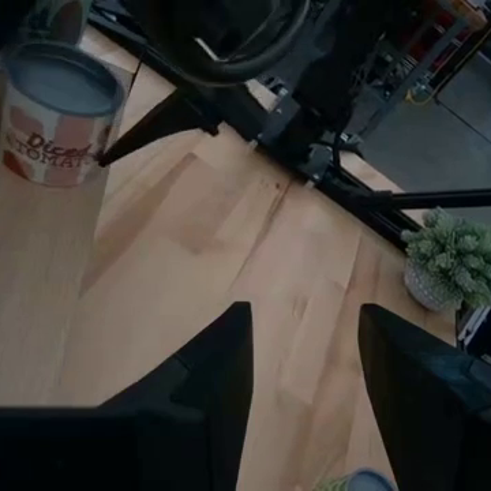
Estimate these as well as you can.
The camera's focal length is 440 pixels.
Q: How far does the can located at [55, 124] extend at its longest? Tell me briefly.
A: close to 8.4cm
